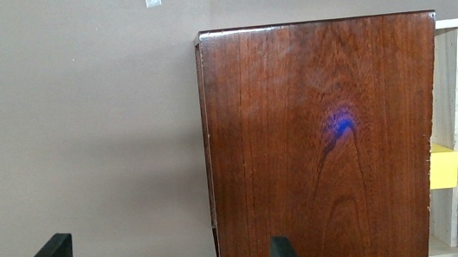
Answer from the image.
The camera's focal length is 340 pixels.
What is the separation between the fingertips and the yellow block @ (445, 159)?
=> 0.423 metres.
